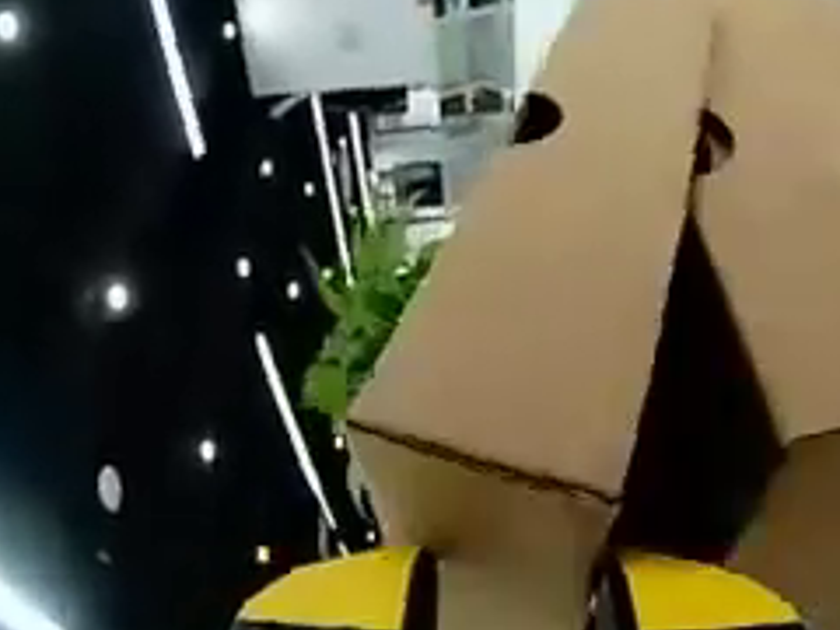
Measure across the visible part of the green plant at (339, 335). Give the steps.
Actual size ≈ 25.7 cm
Edge pixels: (304, 399), (402, 221)
Size in the image = √((402 - 304)² + (399 - 221)²) = 203 px
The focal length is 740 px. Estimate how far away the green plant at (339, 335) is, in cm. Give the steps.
Depth = focal length · actual size / size in the image = 740 · 25.7 / 203 = 93.7 cm
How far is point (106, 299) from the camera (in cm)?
339.0
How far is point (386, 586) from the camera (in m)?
0.096
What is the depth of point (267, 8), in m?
5.792
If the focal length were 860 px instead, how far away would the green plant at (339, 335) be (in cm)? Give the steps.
Depth = focal length · actual size / size in the image = 860 · 25.7 / 203 = 108.9 cm
